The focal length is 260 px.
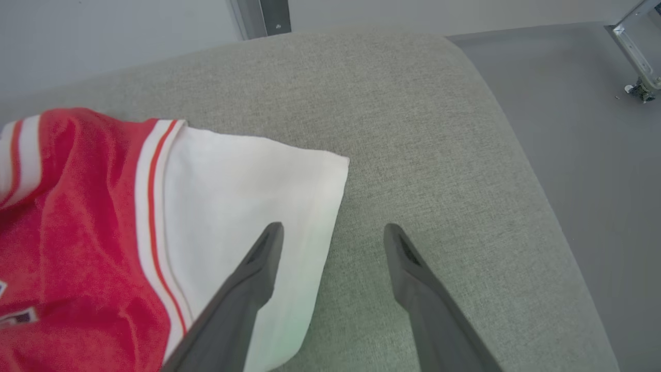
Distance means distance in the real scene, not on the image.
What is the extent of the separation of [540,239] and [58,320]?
29.9 cm

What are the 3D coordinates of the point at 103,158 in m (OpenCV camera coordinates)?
(-0.139, -0.016, 0.155)

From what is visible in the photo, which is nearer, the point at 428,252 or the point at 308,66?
the point at 428,252

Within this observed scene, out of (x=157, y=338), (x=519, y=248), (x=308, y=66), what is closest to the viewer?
(x=157, y=338)

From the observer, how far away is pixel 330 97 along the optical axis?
0.20m

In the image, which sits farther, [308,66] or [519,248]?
[308,66]

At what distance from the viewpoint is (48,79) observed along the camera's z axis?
333mm

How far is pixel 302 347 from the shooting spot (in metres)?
0.14

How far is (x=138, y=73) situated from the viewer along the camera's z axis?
203mm

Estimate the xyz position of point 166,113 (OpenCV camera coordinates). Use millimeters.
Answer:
(-120, -53, 188)

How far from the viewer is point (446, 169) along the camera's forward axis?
0.622ft

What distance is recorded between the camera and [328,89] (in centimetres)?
20.8

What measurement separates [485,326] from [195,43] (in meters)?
0.46

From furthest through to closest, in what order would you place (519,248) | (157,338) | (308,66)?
1. (308,66)
2. (519,248)
3. (157,338)

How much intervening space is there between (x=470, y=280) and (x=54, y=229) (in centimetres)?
25.0

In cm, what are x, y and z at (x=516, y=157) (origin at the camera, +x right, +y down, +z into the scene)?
(14.5, -2.1, 19.4)

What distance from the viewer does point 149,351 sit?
13.1 cm

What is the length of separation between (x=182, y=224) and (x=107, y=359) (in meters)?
0.08

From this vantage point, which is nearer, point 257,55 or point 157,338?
point 157,338

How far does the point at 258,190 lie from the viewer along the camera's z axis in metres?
0.17

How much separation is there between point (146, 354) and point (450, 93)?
0.28m

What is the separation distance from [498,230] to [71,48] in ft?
1.67

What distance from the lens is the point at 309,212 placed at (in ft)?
0.55
